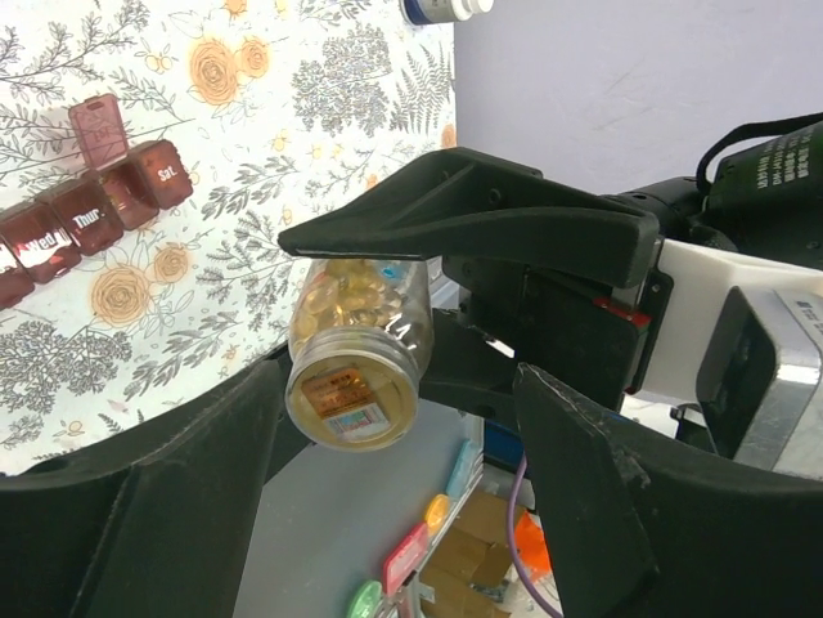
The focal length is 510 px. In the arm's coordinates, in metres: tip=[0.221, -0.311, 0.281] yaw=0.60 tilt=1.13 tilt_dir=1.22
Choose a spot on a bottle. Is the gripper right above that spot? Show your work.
Bottle: pixel (361, 331)
Going straight down, the gripper lands at: (396, 374)
Error right in the picture ~ -0.002 m
Error up in the picture ~ 0.013 m
Picture right, in the arm's axes = (cos(yaw), sin(yaw)) = (cos(0.60), sin(0.60)) = (0.825, 0.565)
Picture up, in the arm's axes = (-sin(yaw), cos(yaw)) = (-0.565, 0.825)
Move = error right * picture right + error up * picture up = -0.002 * (0.825, 0.565) + 0.013 * (-0.565, 0.825) = (-0.009, 0.010) m
Target = tip + move = (0.221, -0.311) + (-0.009, 0.010) = (0.212, -0.301) m
Length of the move = sqrt((-0.009)**2 + 0.010**2) = 0.013 m
Lined up (within 0.02 m)? 0.013 < 0.02, so yes
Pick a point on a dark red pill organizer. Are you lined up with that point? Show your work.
Dark red pill organizer: pixel (75, 219)
Going straight down, the gripper lands at: (396, 374)
Error right in the picture ~ 0.036 m (measured parallel to the ground, though from here the point appears left of the landing spot)
Error up in the picture ~ 0.025 m
Picture right, in the arm's axes = (cos(yaw), sin(yaw)) = (cos(0.60), sin(0.60)) = (0.825, 0.565)
Picture up, in the arm's axes = (-sin(yaw), cos(yaw)) = (-0.565, 0.825)
Move = error right * picture right + error up * picture up = 0.036 * (0.825, 0.565) + 0.025 * (-0.565, 0.825) = (0.016, 0.041) m
Target = tip + move = (0.221, -0.311) + (0.016, 0.041) = (0.237, -0.270) m
Length of the move = sqrt(0.016**2 + 0.041**2) = 0.044 m
Lined up (within 0.02 m)? 0.044 >= 0.02, so no
